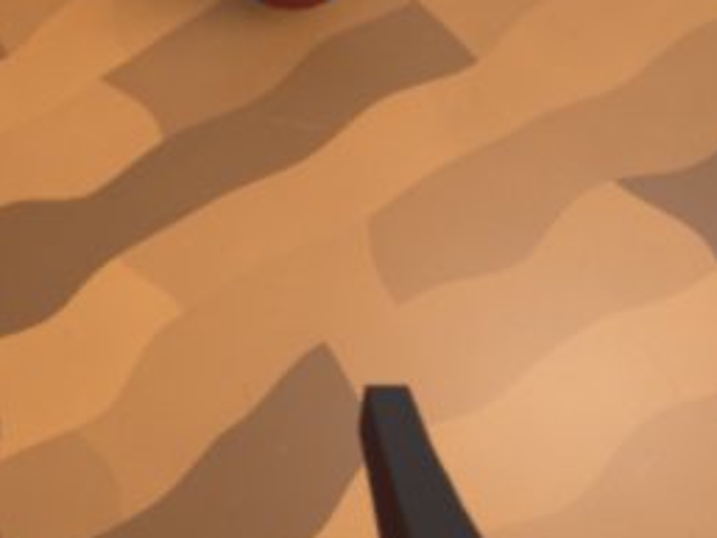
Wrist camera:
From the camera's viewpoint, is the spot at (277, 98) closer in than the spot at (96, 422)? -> no
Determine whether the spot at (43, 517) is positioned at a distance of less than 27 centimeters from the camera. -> no
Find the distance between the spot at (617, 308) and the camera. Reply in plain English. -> The camera is 38.8 centimeters from the spot at (617, 308).
